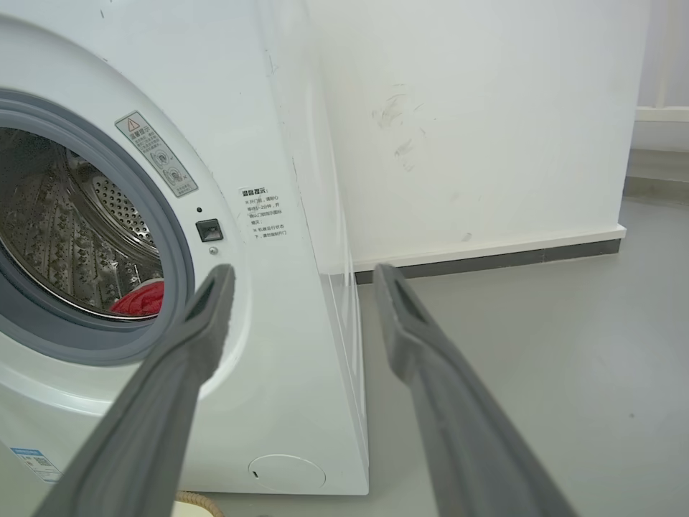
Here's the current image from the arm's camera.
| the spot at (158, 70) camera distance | 24.6 cm |
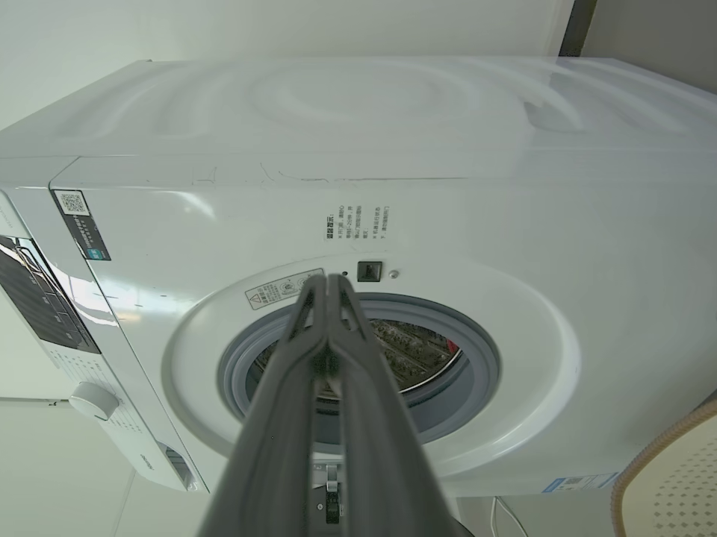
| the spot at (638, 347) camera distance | 41.0 cm |
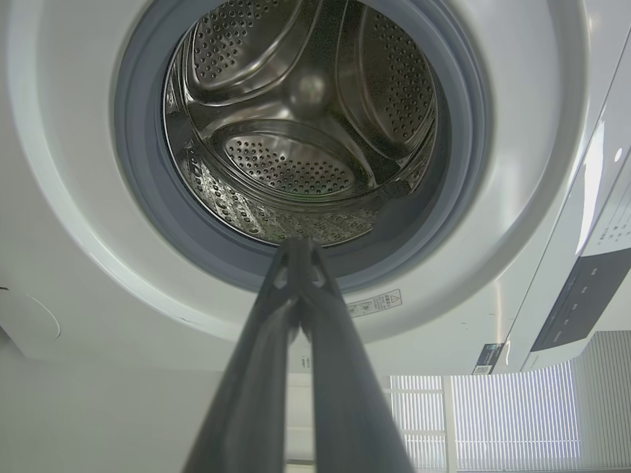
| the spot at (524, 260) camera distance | 33.9 cm |
